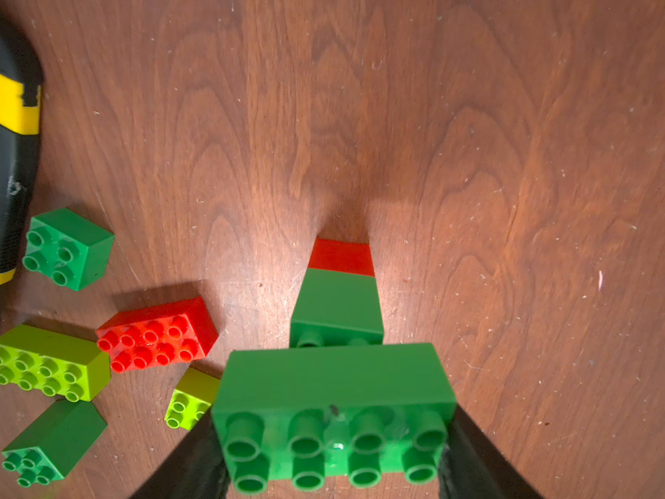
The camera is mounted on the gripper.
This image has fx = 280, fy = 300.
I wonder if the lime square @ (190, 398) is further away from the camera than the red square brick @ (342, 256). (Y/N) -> Y
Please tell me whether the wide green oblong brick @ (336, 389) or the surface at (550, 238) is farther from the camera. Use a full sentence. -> Between the wide green oblong brick @ (336, 389) and the surface at (550, 238), the more distant from the lens is the surface at (550, 238).
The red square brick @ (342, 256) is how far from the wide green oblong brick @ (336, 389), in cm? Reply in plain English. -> Straight-line distance, the wide green oblong brick @ (336, 389) to the red square brick @ (342, 256): 7.9 cm.
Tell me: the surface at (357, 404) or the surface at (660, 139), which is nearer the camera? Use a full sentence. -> Of the surface at (357, 404) and the surface at (660, 139), the lower depth value goes to the surface at (357, 404).
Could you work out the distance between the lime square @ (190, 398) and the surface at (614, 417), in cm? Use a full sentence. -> A straight line from the lime square @ (190, 398) to the surface at (614, 417) would be 30.6 cm long.
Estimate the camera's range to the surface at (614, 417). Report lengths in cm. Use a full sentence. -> The distance between the lens and the surface at (614, 417) is 20.7 cm.
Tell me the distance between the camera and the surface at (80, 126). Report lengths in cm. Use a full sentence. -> In camera coordinates, the surface at (80, 126) has a depth of 14.9 cm.
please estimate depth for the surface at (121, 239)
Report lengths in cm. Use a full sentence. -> The distance between the lens and the surface at (121, 239) is 17.1 cm.
